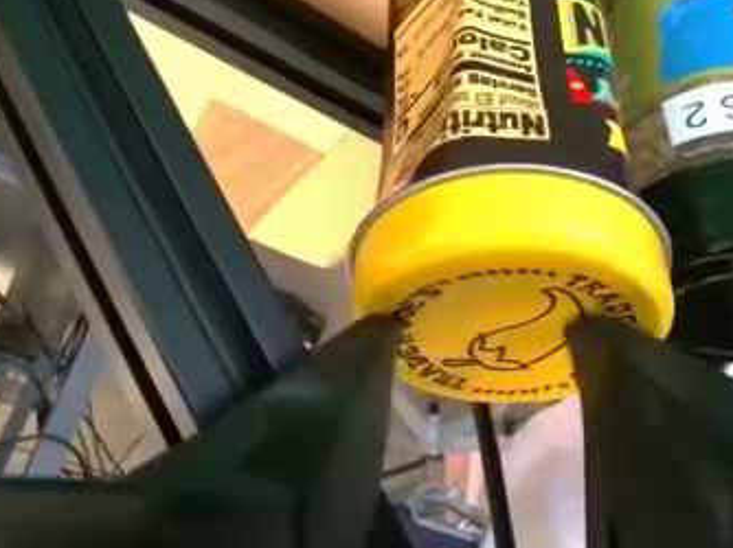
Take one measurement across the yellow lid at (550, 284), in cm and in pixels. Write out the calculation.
Actual span: about 4.4 cm
Edges: (354, 284), (668, 284)
Span in the image = 668 - 354 = 314 px
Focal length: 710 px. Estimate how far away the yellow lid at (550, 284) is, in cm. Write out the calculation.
Depth = focal length * actual span / span in the image = 710 * 4.4 / 314 = 9.9 cm
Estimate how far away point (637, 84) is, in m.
0.142
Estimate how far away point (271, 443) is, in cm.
6.4
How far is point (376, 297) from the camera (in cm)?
10.1
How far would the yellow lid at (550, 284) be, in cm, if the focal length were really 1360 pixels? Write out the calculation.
Depth = focal length * actual span / span in the image = 1360 * 4.4 / 314 = 19.1 cm
